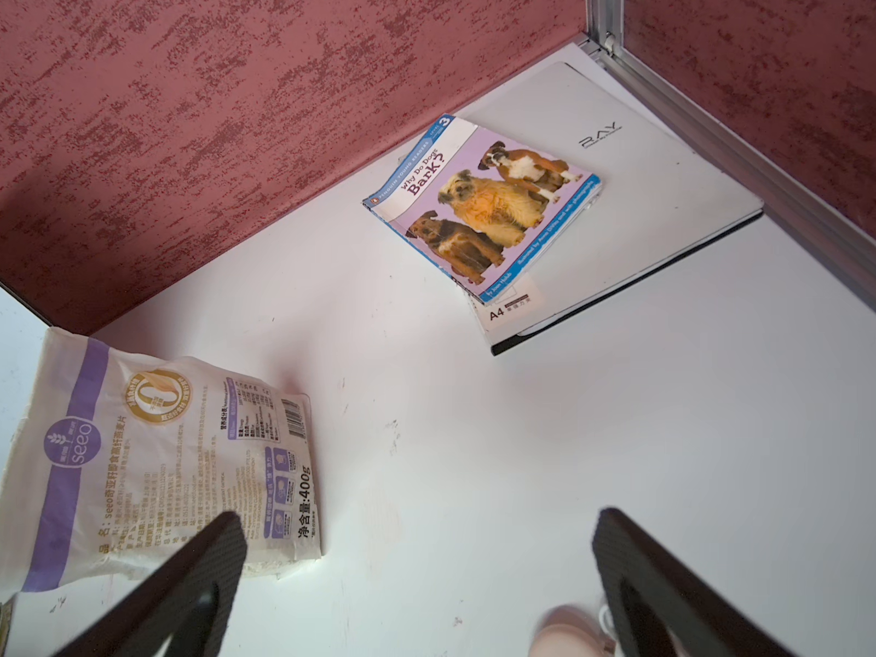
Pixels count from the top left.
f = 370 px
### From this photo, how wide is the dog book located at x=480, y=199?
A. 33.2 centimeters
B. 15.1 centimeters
B.

